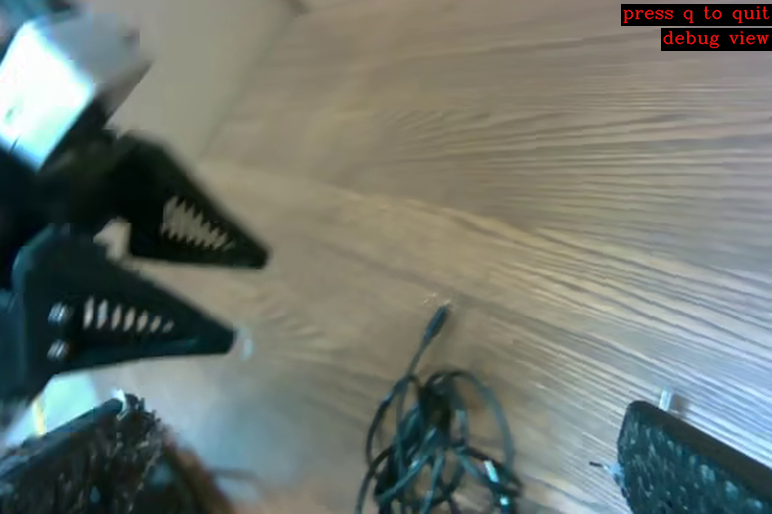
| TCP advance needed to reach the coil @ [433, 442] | 0.189 m. |
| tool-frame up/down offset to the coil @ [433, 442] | Down by 0.206 m. |
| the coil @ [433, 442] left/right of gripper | Right. |
